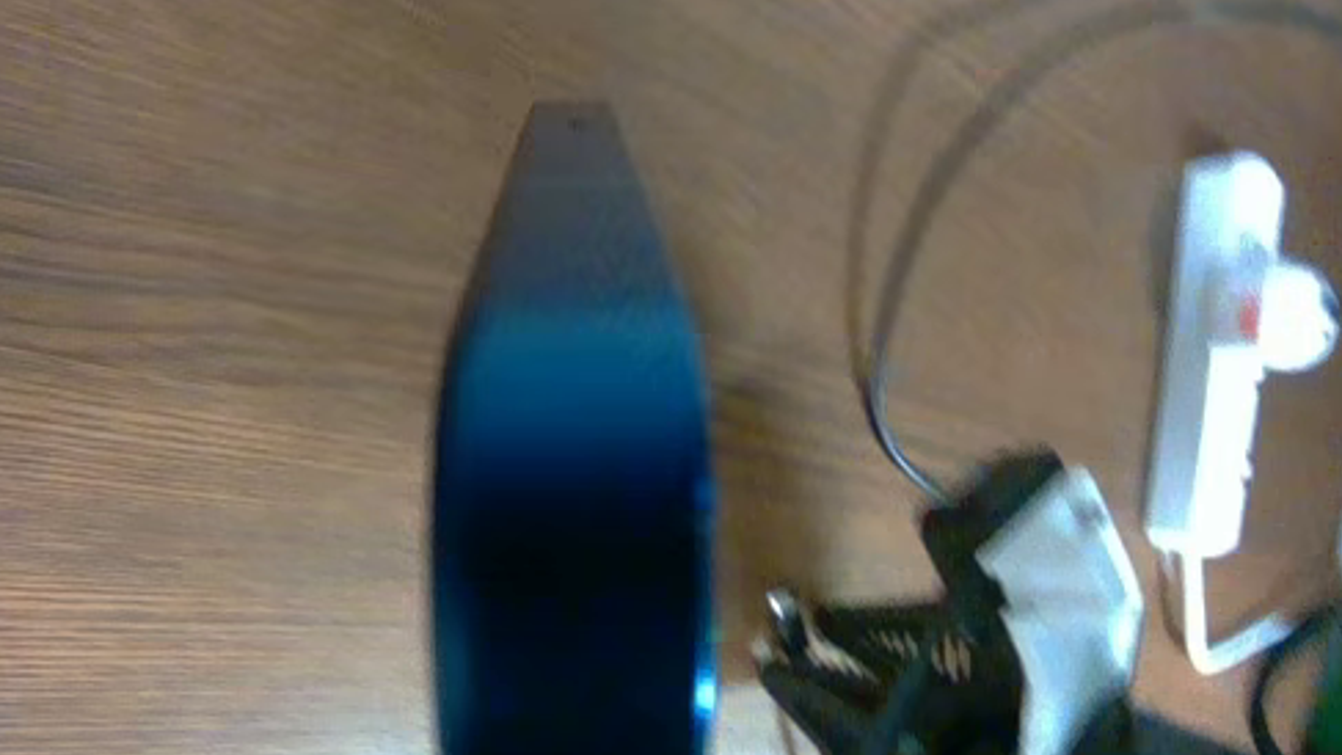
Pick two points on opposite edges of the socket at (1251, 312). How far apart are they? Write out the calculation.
True size ~ 20.8 cm
Edges: (1227, 551), (1267, 168)
Apparent size = sqrt((1267 - 1227)**2 + (551 - 168)**2) = 385 px
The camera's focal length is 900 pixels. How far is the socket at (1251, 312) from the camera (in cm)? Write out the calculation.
Depth = focal length * true size / apparent size = 900 * 20.8 / 385 = 48.6 cm
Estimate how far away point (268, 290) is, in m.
0.23
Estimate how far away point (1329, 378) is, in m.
0.61
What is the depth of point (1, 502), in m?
0.20
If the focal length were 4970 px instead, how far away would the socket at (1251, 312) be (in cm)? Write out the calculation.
Depth = focal length * true size / apparent size = 4970 * 20.8 / 385 = 268.5 cm
